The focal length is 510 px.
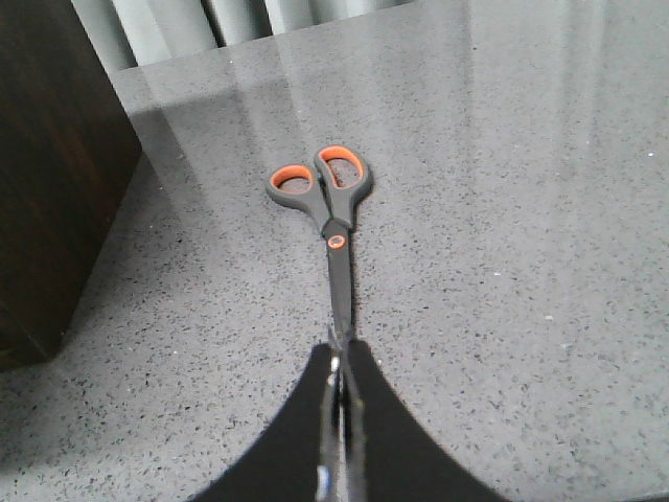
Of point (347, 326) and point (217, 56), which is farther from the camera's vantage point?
point (217, 56)

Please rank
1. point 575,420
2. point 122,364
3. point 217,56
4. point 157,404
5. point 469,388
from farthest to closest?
point 217,56 → point 122,364 → point 157,404 → point 469,388 → point 575,420

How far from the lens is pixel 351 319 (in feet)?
0.932

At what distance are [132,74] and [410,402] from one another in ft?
1.975

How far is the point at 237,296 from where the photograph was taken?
0.315 meters

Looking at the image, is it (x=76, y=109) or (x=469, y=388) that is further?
(x=76, y=109)

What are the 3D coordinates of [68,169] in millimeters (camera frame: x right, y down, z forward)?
(-182, -47, 348)

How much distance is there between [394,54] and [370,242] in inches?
12.52

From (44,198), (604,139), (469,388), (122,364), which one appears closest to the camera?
(469,388)

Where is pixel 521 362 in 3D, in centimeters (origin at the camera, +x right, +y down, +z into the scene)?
(8.7, 5.8, 24.5)

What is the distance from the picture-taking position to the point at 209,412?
25.4 centimetres

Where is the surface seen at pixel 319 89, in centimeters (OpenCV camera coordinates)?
(-2.0, -15.8, 53.7)

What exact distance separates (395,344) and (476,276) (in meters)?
0.065

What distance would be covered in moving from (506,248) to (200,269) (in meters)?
0.196

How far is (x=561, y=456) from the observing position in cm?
20.8

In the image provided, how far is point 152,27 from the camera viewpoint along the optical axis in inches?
26.04

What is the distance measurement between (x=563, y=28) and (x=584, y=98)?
0.529ft

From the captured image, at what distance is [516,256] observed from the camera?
11.76 inches

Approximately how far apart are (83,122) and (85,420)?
0.725 ft

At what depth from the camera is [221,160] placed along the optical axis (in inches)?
17.92

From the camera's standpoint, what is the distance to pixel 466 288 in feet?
0.940

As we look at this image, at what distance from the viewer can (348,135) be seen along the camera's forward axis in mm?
449

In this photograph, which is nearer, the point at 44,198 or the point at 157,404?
the point at 157,404
